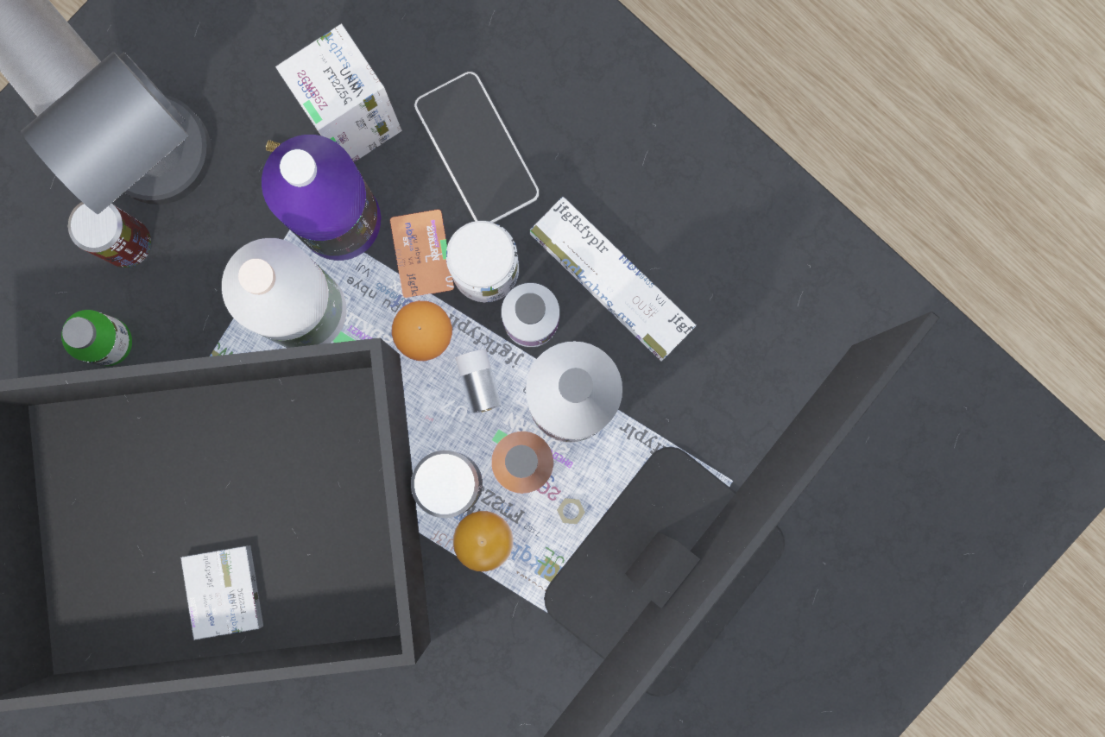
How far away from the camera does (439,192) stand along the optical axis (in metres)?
1.841

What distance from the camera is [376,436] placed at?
1820 millimetres

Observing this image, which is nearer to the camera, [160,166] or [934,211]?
[160,166]

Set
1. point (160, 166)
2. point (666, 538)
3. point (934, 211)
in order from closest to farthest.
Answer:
point (666, 538), point (160, 166), point (934, 211)

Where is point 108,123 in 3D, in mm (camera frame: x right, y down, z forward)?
(-330, -182, 1301)

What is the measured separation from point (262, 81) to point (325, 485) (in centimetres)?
43.1

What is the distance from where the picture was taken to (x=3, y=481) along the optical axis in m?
1.707

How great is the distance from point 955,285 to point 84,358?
1464mm

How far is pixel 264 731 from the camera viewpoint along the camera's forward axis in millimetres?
1805

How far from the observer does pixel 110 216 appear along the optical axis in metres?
1.703

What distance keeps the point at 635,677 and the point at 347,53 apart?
2.147 feet

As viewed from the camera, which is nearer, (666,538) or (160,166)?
(666,538)

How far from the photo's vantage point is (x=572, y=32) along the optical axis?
185.2 centimetres

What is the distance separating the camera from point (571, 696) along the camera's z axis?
180.9cm

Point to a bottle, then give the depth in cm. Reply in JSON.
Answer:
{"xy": [321, 197], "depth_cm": 156.8}

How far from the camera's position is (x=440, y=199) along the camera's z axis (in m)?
1.840

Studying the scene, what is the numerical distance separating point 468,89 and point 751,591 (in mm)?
601

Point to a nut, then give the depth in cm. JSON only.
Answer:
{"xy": [577, 517], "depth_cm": 180.5}

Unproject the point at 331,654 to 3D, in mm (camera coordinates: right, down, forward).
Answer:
(-211, 273, 1670)
